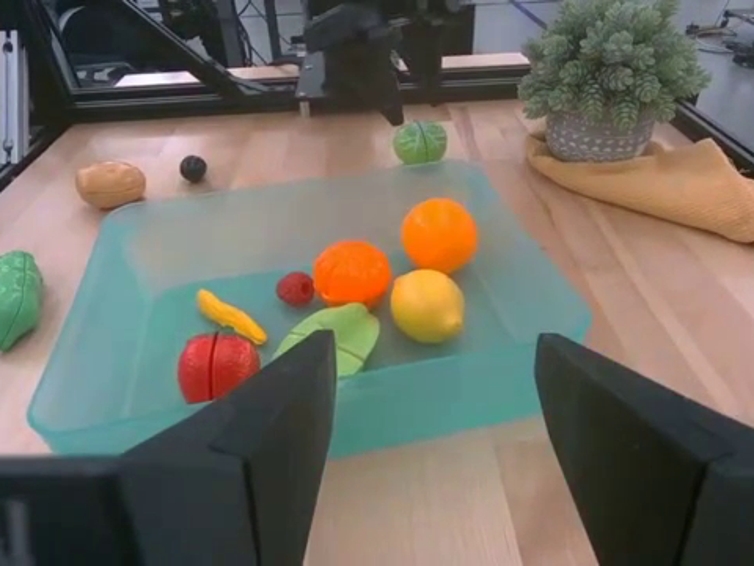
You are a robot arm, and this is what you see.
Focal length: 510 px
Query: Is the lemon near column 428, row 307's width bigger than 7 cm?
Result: no
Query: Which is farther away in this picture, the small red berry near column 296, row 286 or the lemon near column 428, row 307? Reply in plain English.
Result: Between the small red berry near column 296, row 286 and the lemon near column 428, row 307, the object deeper in the scene is the small red berry.
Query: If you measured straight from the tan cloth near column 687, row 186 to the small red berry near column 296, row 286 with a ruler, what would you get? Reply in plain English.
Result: The vector from the tan cloth near column 687, row 186 to the small red berry near column 296, row 286 has a length of 32.6 cm.
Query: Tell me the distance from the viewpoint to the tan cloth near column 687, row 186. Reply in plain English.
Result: Measured from the camera, the tan cloth near column 687, row 186 is 41.3 cm away.
